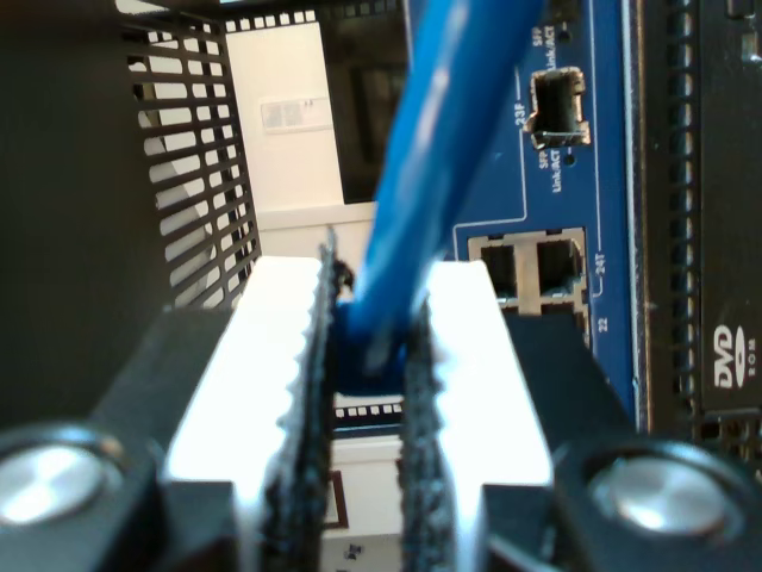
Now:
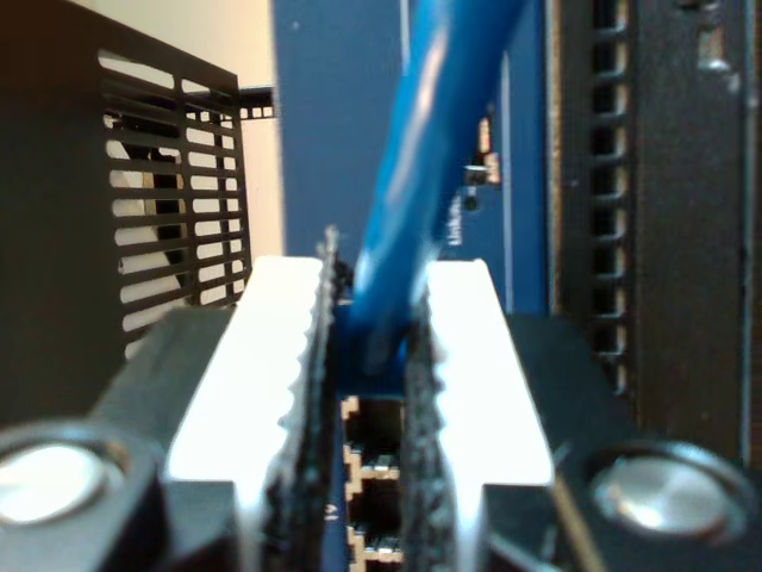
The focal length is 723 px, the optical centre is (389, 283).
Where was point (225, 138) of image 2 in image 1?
[213, 65]
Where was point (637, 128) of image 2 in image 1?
[700, 106]
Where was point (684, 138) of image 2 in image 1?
[732, 112]
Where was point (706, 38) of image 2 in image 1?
[746, 38]
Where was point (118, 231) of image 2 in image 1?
[149, 171]
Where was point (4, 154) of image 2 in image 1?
[60, 112]
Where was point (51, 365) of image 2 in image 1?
[119, 299]
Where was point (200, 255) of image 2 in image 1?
[210, 184]
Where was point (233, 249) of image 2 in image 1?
[232, 174]
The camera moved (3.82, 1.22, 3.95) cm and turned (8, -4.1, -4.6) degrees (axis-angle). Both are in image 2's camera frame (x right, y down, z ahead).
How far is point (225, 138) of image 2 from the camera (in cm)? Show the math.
Same point in image 1: (213, 65)
Lens distortion: small
With the camera's turn undone = (213, 65) rotated by (-8, 4.1, 4.6) degrees = (285, 163)
Shift in x = 285 - 225 = 60 px
Pixels from centre = 285 - 389 = -104 px
Depth = (focal length * move right - pixels from centre * move ahead) / shift = (723 * 3.82 - (-104) * 3.95) / 60 = (2761.86 - (-410.8)) / 60 = 3172.66 / 60 = 52.9 cm
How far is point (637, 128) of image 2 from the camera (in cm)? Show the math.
Same point in image 1: (700, 106)
Lens distortion: small
With the camera's turn undone = (700, 106) rotated by (-8, 4.1, 4.6) degrees = (765, 233)
Shift in x = 765 - 637 = 128 px
Pixels from centre = 765 - 389 = 376 px
Depth = (focal length * move right - pixels from centre * move ahead) / shift = (723 * 3.82 - 376 * 3.95) / 128 = (2761.86 - 1485.2) / 128 = 1276.66 / 128 = 10.0 cm
